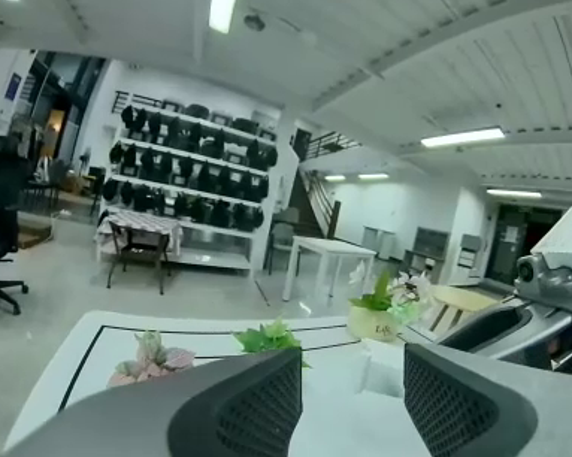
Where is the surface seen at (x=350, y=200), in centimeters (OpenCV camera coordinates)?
(179.2, -80.2, 621.2)

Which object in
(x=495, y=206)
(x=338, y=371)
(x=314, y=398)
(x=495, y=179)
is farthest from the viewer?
(x=495, y=206)

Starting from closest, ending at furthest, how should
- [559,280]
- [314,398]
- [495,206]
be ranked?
[559,280] < [314,398] < [495,206]

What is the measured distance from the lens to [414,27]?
1.410m

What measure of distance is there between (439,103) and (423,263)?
3.334 metres

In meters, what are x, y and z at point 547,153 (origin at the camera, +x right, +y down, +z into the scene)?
(3.899, -1.272, 1.888)

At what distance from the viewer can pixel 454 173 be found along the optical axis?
391.4 centimetres

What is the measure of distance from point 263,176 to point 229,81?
5.247 ft

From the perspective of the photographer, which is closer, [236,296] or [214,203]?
[236,296]

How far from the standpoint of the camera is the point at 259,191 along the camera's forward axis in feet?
10.112

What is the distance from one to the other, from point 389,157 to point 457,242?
2.455m

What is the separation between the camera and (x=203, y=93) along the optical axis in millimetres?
5967

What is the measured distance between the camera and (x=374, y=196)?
18.167ft

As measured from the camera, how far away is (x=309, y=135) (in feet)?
19.759

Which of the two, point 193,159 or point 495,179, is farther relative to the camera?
point 495,179

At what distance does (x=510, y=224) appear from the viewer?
3724mm

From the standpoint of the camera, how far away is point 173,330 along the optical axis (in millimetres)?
410

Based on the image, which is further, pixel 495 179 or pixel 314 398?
pixel 495 179

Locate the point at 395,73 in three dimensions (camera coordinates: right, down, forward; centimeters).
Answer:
(117.5, -188.1, 216.0)

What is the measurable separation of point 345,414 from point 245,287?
2716mm

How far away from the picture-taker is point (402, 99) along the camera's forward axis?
2589 mm

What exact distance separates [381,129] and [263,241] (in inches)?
115.29

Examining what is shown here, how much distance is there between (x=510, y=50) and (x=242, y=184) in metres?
3.283
